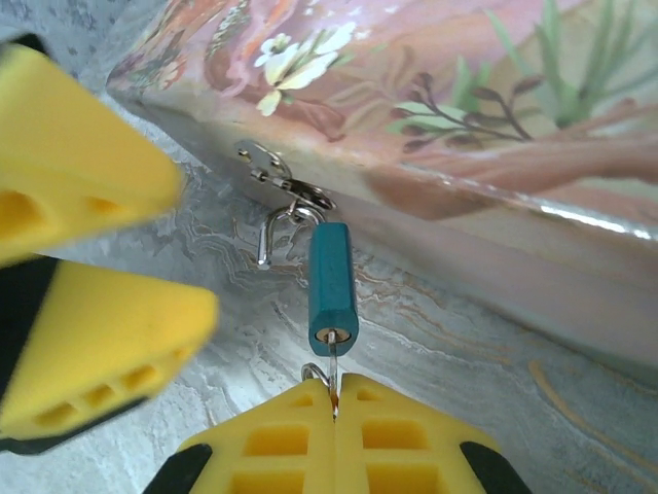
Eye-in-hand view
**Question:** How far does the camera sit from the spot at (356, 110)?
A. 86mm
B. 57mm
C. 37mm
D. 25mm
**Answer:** A

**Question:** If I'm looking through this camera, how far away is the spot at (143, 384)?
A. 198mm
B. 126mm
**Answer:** B

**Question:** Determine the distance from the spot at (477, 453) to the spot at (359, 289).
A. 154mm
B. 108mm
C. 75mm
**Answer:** B

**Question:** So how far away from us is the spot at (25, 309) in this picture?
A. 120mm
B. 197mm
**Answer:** A

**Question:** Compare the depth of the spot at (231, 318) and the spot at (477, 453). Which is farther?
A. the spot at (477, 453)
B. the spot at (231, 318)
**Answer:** B

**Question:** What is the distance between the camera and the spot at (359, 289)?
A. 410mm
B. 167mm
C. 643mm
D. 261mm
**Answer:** B

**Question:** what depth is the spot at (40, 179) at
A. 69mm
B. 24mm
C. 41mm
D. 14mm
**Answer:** A

